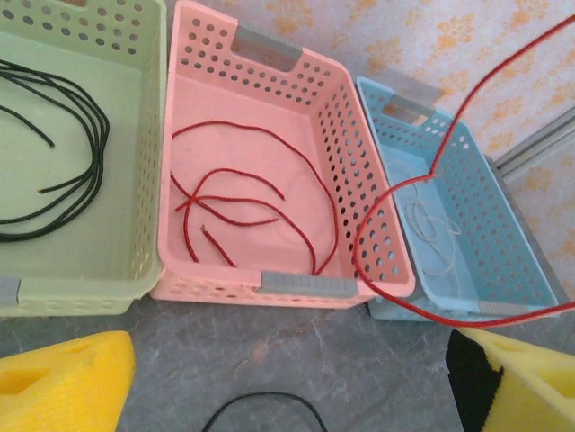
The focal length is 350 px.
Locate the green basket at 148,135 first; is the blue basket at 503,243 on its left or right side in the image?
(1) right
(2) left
1

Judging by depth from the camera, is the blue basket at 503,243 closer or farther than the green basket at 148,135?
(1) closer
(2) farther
2

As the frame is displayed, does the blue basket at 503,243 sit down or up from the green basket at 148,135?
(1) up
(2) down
2

